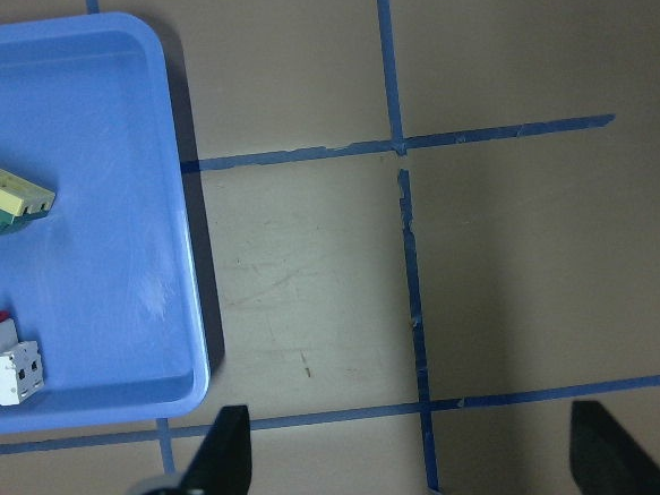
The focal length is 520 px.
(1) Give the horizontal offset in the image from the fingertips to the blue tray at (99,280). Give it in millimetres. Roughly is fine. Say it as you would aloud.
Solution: left by two hundred forty-seven millimetres
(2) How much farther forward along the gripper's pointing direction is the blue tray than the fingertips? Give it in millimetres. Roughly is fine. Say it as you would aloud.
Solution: two hundred ninety-five millimetres
